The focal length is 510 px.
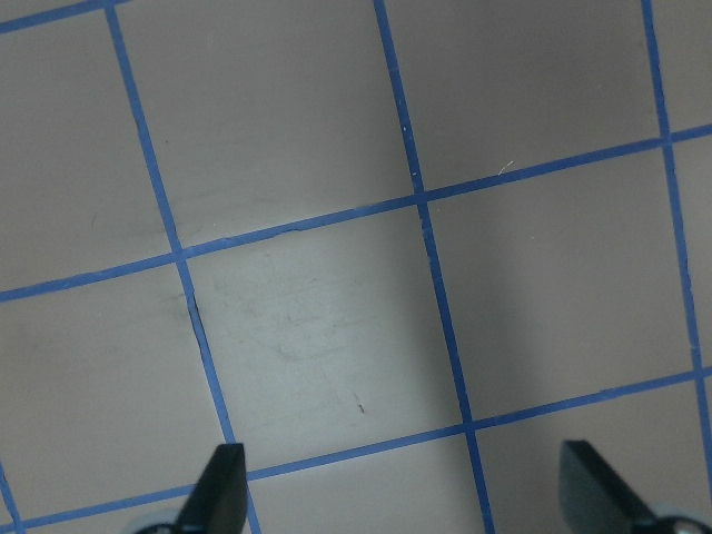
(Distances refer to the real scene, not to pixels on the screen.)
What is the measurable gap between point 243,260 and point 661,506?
50.8 cm

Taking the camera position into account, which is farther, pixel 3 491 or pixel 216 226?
pixel 3 491

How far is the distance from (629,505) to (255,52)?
469mm

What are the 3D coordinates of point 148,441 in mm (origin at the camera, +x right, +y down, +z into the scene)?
(-217, 179, 525)

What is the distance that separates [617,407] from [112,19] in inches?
24.40

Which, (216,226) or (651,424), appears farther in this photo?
(651,424)

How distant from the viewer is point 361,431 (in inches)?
20.79

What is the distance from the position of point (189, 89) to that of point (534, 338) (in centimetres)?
41.2

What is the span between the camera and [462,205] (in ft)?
1.635

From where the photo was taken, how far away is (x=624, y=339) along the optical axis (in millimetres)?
519

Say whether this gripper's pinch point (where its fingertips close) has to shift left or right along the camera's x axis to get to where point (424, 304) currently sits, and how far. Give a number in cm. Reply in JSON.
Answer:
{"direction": "right", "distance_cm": 5.1}

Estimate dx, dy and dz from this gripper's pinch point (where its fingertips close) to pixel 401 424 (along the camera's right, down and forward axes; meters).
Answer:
(0.029, 0.104, 0.367)

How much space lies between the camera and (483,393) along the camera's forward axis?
1.721ft

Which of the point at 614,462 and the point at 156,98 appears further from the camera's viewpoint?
the point at 614,462

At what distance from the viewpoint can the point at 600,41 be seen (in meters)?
0.479

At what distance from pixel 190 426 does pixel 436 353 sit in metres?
0.261

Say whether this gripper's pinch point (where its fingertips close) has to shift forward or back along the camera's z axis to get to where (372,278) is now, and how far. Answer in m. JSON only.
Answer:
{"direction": "forward", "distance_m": 0.346}

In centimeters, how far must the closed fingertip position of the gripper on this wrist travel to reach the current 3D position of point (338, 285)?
35.1

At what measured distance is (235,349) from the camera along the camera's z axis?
1.687 feet

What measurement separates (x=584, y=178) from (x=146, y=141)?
1.378 ft

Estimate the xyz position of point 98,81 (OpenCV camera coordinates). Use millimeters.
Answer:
(-244, -172, 477)

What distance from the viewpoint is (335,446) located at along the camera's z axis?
1.738 feet

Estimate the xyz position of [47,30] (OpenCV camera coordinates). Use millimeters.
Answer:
(-288, -217, 471)

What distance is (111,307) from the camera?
50.6 centimetres

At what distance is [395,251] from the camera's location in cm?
50.4
